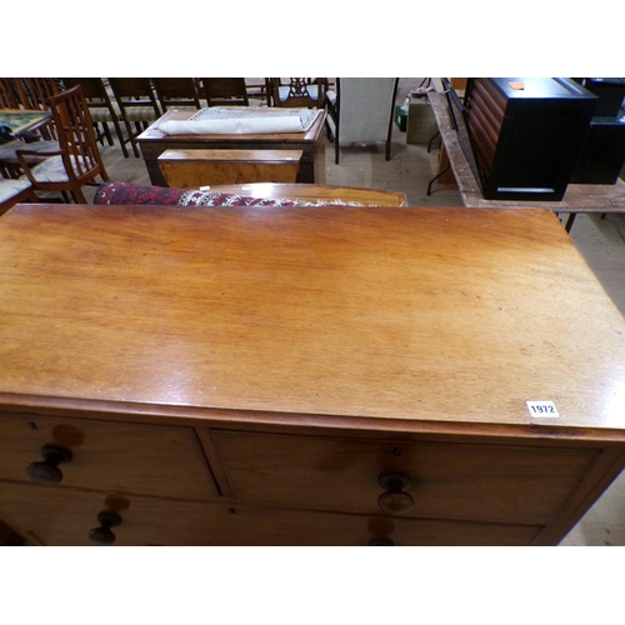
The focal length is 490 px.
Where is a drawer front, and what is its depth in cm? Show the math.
Location: (424, 468)
Opposite edges: (225, 468), (574, 486)
Apparent size = √((574 - 225)² + (486 - 468)²) = 349 px
Physical size ≈ 45.0 cm
Distance from the camera = focal length × physical size / apparent size = 490 × 45.0 / 349 = 63.2 cm
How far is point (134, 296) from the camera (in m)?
0.681
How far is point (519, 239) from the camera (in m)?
0.735
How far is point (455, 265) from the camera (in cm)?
70.4
